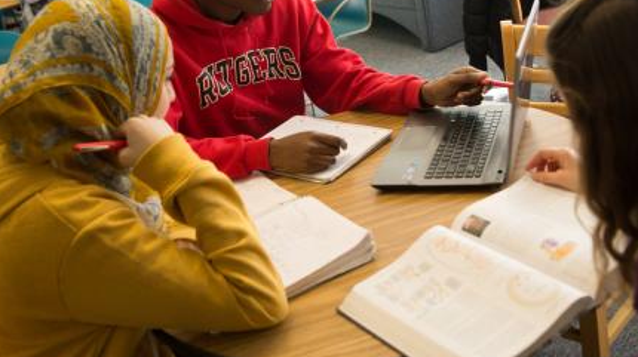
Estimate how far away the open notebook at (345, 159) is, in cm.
158.4
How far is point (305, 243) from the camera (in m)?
1.201
